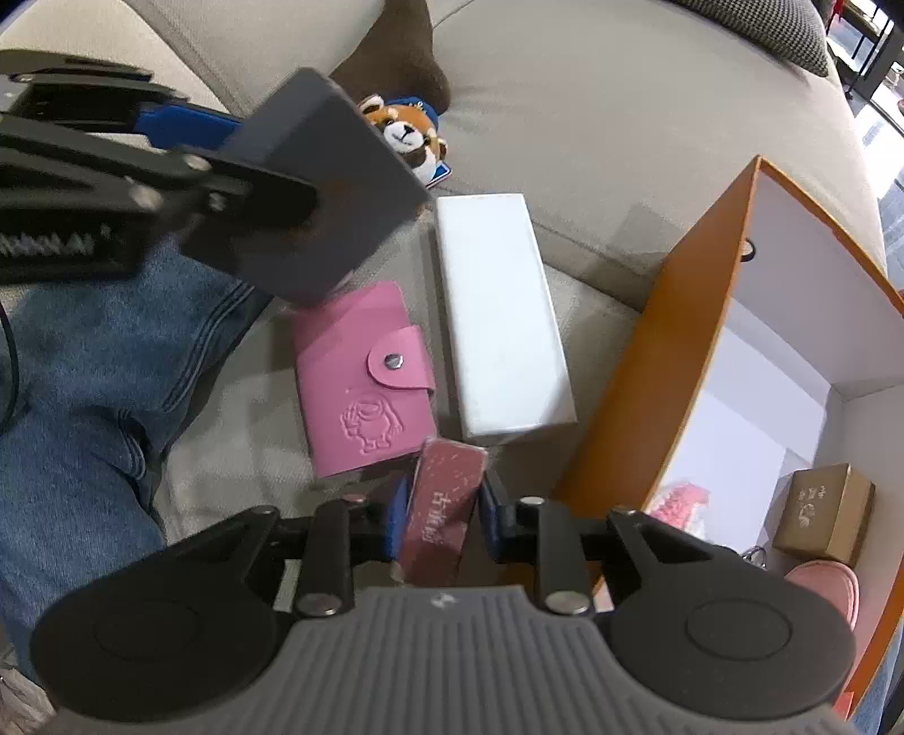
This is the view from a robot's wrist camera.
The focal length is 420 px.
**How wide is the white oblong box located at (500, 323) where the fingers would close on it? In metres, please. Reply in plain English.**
The width across the white oblong box located at (500, 323) works out to 0.060m.

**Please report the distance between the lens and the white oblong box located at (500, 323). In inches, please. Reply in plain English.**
Seen from the camera, the white oblong box located at (500, 323) lies at a depth of 8.8in.

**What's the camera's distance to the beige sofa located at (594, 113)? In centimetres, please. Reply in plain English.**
The depth of the beige sofa located at (594, 113) is 29.2cm.

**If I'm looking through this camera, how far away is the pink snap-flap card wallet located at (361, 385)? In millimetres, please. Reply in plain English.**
The distance from the camera to the pink snap-flap card wallet located at (361, 385) is 233mm.

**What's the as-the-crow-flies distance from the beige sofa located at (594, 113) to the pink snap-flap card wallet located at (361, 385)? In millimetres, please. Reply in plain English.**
From the beige sofa located at (594, 113) to the pink snap-flap card wallet located at (361, 385) it is 296mm.

